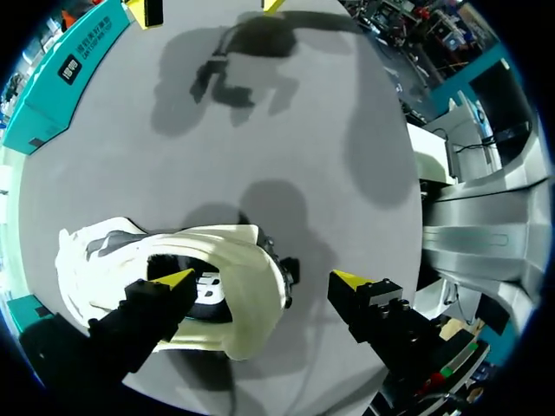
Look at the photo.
Compared with the surface at column 355, row 113, is the surface at column 150, row 147 closer to the camera? (yes/no)
Answer:
yes
what depth is the surface at column 192, row 94 at
Answer:
18.6 centimeters
Of the surface at column 217, row 98 and the surface at column 218, row 311, which one is farther from the camera?
Answer:
the surface at column 217, row 98
